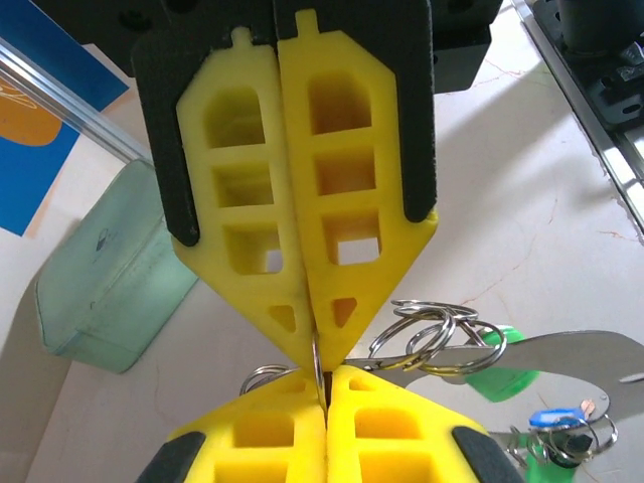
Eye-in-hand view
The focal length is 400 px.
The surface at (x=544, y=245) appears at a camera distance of 28.0 cm.
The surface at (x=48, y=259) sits 65.1 cm from the camera.
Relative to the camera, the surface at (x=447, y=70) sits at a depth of 11.0 cm.
